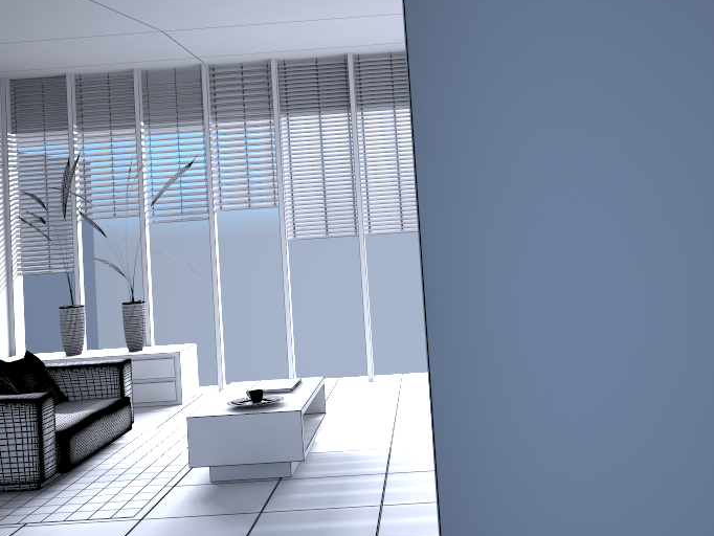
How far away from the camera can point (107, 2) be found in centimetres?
627

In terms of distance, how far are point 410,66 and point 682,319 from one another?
934 mm

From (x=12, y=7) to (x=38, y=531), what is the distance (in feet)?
11.5

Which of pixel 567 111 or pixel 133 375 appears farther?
pixel 133 375

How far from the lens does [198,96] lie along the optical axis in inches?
352

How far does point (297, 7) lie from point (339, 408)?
3113 millimetres

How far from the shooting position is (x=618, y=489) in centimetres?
233

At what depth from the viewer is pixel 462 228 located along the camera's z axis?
233cm

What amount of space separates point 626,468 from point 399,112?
6.57 m

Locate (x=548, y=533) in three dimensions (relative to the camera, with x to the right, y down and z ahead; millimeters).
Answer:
(474, 652, 2348)

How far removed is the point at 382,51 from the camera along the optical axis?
855 cm

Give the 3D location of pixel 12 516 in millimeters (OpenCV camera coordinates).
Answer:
(-1795, 1283, 5060)

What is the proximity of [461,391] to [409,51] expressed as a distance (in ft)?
2.85

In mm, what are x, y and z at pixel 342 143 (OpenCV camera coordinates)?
(-134, -1174, 8670)

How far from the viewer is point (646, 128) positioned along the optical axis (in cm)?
229

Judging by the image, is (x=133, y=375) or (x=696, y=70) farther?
(x=133, y=375)

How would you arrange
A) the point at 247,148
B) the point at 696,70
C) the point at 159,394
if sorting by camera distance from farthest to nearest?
the point at 247,148
the point at 159,394
the point at 696,70

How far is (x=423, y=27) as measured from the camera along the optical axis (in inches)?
91.3

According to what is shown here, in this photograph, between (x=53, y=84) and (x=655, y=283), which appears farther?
(x=53, y=84)

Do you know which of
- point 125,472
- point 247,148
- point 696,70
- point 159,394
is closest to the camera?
point 696,70

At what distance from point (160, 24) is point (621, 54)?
211 inches

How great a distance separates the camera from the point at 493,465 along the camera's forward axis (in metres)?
2.35

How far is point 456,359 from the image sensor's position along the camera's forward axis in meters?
2.35
